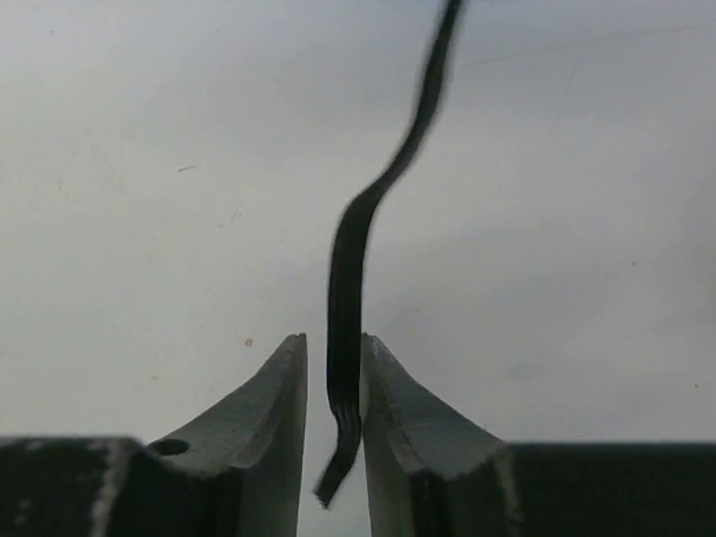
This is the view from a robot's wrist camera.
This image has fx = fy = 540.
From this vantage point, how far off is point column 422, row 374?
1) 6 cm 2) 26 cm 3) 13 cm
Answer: 2
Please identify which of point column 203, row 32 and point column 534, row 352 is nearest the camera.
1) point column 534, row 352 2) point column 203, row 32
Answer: 1
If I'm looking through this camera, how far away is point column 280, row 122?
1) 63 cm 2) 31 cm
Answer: 2
